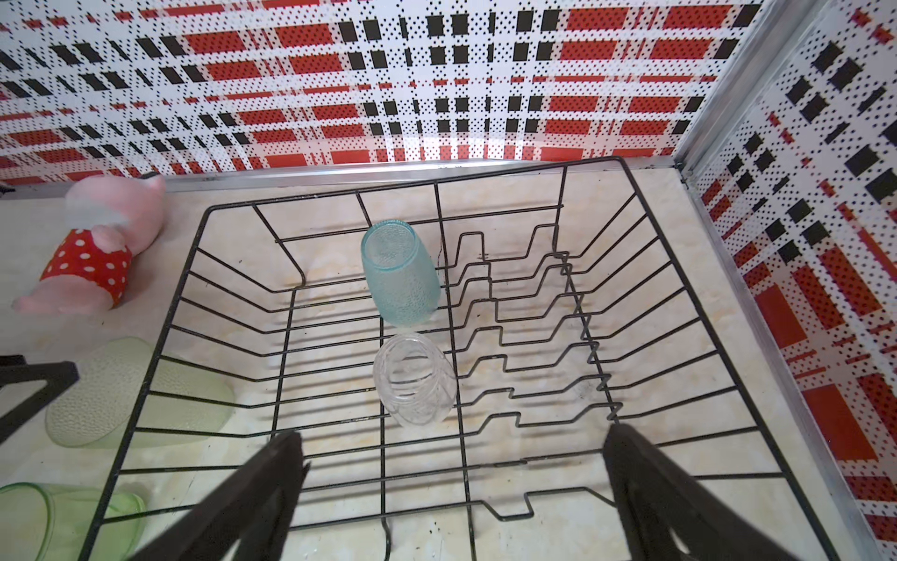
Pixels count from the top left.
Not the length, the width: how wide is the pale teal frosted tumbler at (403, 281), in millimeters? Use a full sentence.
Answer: The width of the pale teal frosted tumbler at (403, 281) is 63 mm.
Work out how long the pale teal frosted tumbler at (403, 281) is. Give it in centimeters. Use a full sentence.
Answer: At its longest, the pale teal frosted tumbler at (403, 281) measures roughly 11.0 cm.
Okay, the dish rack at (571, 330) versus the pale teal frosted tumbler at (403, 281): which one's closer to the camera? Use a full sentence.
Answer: Between the dish rack at (571, 330) and the pale teal frosted tumbler at (403, 281), the lens is nearest to the pale teal frosted tumbler.
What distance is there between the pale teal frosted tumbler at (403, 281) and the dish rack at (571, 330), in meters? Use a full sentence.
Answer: The real-world distance between the pale teal frosted tumbler at (403, 281) and the dish rack at (571, 330) is approximately 0.206 m.
